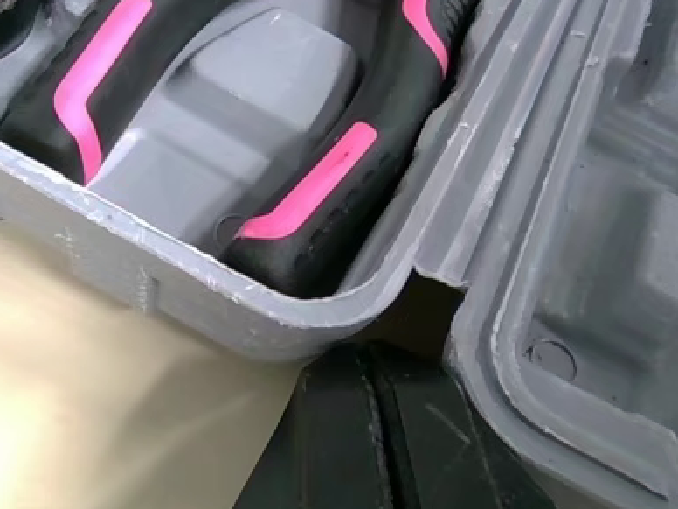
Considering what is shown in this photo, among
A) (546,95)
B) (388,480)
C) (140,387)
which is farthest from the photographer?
(546,95)

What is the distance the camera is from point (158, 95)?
0.109 m

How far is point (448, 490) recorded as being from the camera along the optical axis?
63 mm

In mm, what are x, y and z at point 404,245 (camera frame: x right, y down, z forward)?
(8, -1, 89)

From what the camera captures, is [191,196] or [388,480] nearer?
[388,480]

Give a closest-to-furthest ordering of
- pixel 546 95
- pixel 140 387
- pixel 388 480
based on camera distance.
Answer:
pixel 388 480 < pixel 140 387 < pixel 546 95

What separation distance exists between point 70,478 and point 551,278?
0.076 meters

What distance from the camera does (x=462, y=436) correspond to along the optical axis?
7.2 cm

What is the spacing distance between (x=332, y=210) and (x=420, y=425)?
0.111 feet

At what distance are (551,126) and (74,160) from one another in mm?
72

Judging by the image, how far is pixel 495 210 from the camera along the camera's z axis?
0.097 metres

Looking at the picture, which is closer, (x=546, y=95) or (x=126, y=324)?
(x=126, y=324)

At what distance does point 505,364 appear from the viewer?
0.261ft

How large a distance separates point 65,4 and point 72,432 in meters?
0.069

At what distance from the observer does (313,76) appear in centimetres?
11.6

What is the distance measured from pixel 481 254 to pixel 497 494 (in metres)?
0.035

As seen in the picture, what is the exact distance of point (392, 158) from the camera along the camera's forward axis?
10.2cm

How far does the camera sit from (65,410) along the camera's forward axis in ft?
0.281

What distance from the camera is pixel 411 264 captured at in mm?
87

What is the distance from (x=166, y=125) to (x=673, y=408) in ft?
0.292

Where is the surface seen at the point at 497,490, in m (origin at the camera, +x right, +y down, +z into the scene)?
(0.015, 0.022, 0.065)

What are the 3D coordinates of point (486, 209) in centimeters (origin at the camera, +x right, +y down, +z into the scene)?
(2.0, -0.6, 9.7)
